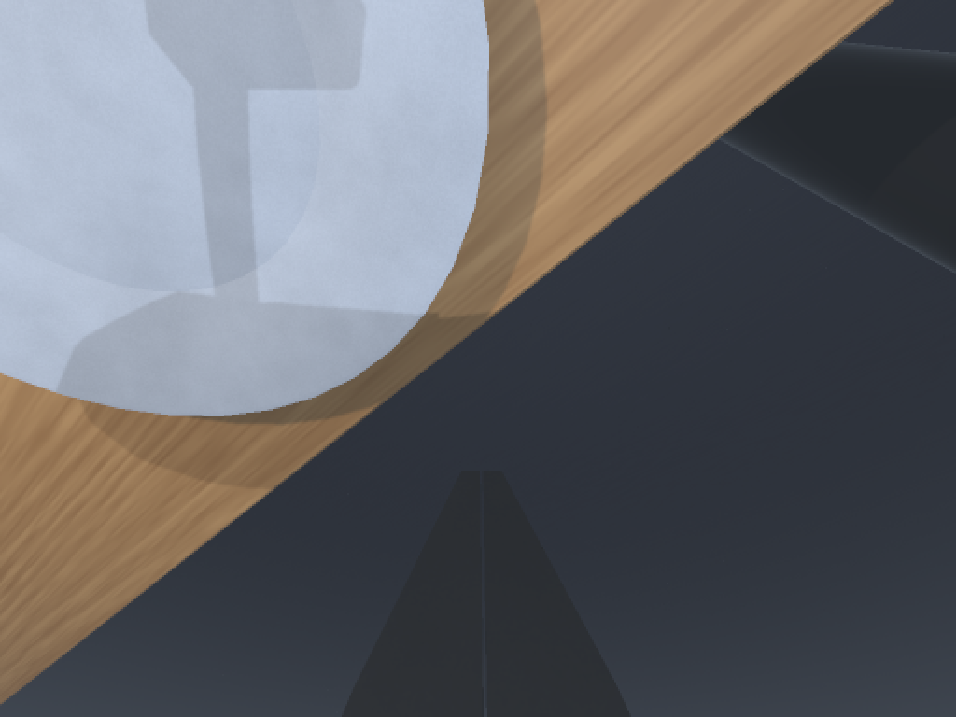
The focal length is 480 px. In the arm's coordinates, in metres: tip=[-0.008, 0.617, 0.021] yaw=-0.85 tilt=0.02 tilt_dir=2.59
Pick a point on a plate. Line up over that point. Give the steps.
Plate: at (230, 191)
Spot straight below the gripper: (482, 280)
Offset right in the image ≈ -0.091 m
Offset up in the image ≈ 0.039 m
Image right, in the arm's axes = (cos(yaw), sin(yaw)) = (cos(-0.85), sin(-0.85)) = (0.660, -0.751)
Image up, in the arm's axes = (-sin(yaw), cos(yaw)) = (0.751, 0.660)
Move = offset right · image right + offset up · image up = -0.091 · (0.660, -0.751) + 0.039 · (0.751, 0.660) = (-0.031, 0.094) m
Goal = tip + move = (-0.008, 0.617) + (-0.031, 0.094) = (-0.039, 0.711) m
Length of the move = √((-0.031)² + 0.094²) = 0.099 m
Lined up before the move (within 0.02 m)? 0.099 ≥ 0.02, so no
